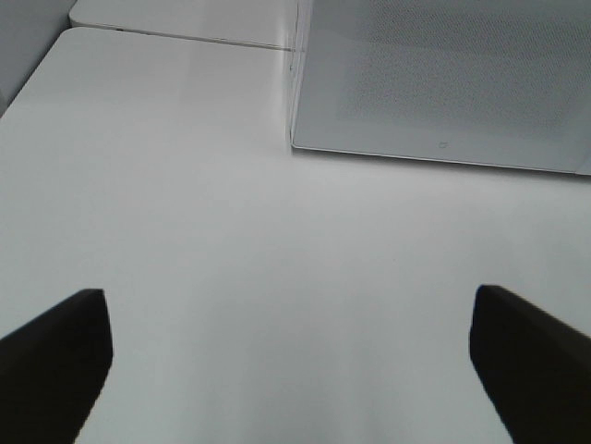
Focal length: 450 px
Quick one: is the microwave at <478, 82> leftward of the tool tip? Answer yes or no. No.
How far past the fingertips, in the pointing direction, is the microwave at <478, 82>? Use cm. 34.3 cm.
